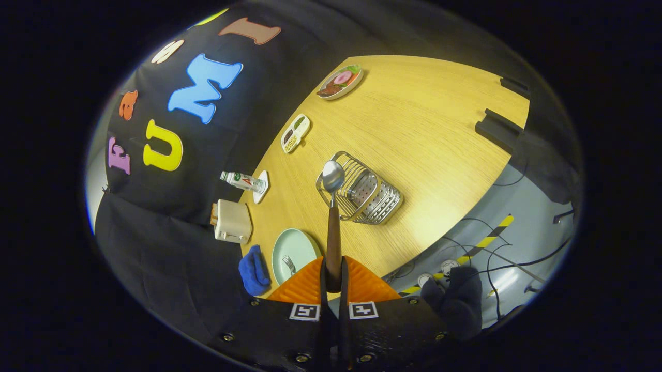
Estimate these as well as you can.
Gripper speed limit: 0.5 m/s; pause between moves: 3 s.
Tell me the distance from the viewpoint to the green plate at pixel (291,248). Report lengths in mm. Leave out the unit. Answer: 398
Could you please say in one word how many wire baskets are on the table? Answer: One
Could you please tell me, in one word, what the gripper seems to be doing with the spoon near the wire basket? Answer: Placing
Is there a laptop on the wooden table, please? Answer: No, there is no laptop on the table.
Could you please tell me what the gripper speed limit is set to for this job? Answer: 0.5 m/s
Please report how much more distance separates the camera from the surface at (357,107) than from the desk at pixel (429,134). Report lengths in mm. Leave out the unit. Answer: 148
